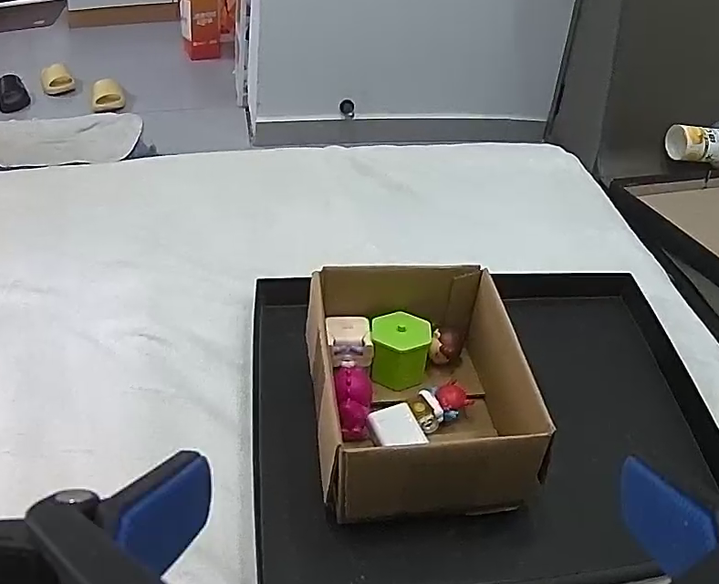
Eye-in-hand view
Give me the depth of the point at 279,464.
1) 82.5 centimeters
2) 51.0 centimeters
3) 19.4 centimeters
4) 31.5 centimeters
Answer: 2) 51.0 centimeters
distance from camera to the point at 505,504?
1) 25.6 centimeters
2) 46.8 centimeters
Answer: 2) 46.8 centimeters
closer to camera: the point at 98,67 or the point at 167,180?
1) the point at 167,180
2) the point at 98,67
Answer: 1) the point at 167,180
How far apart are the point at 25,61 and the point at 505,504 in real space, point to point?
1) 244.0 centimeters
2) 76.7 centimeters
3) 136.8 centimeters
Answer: 1) 244.0 centimeters
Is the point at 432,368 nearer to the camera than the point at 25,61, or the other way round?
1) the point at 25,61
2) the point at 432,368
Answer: 2) the point at 432,368
